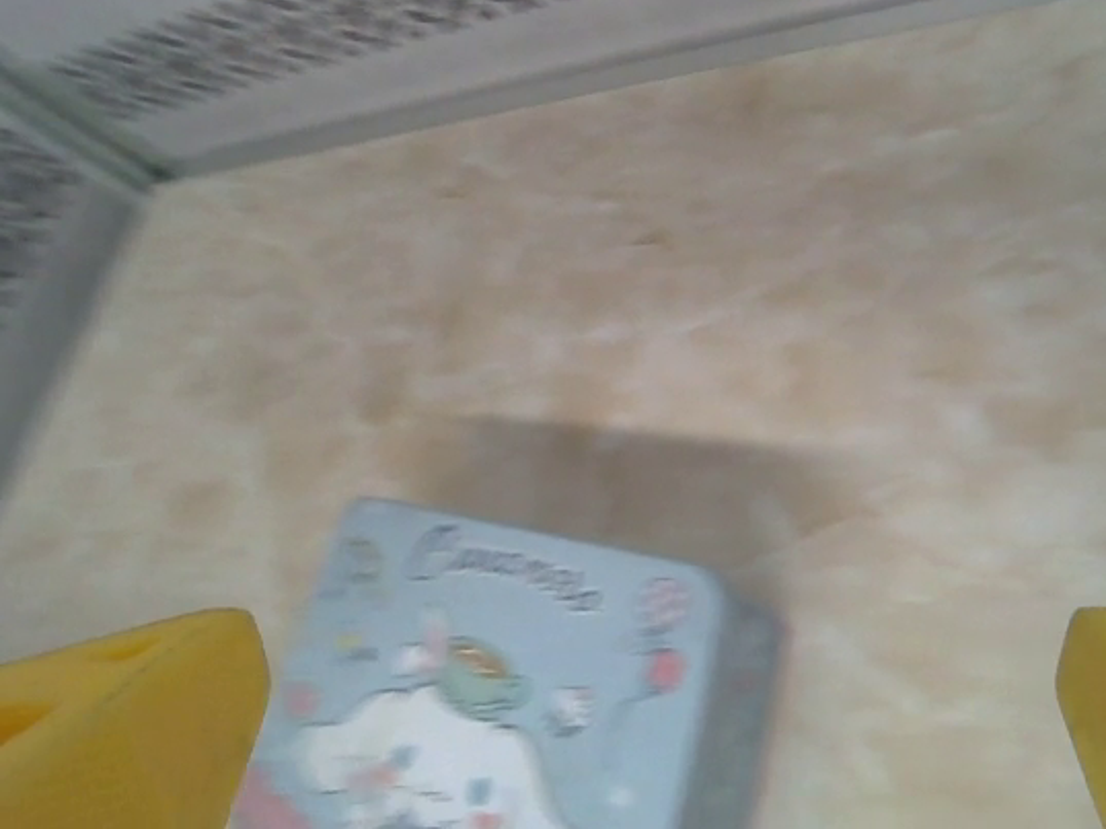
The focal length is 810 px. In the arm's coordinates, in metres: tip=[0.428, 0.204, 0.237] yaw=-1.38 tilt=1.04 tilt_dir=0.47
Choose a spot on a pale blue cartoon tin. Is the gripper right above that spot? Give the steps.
Pale blue cartoon tin: at (486, 675)
Where the gripper would land: (944, 753)
Offset right in the image: about -0.134 m
Offset up in the image: about 0.024 m
Image right, in the arm's axes = (cos(yaw), sin(yaw)) = (cos(-1.38), sin(-1.38)) = (0.190, -0.982)
Image up, in the arm's axes = (-sin(yaw), cos(yaw)) = (0.982, 0.190)
Move = offset right * image right + offset up * image up = -0.134 * (0.190, -0.982) + 0.024 * (0.982, 0.190) = (-0.002, 0.136) m
Goal = tip + move = (0.428, 0.204) + (-0.002, 0.136) = (0.426, 0.340) m
Length of the move = sqrt((-0.002)^2 + 0.136^2) = 0.136 m
Lined up (within 0.02 m)? 0.136 >= 0.02, so no
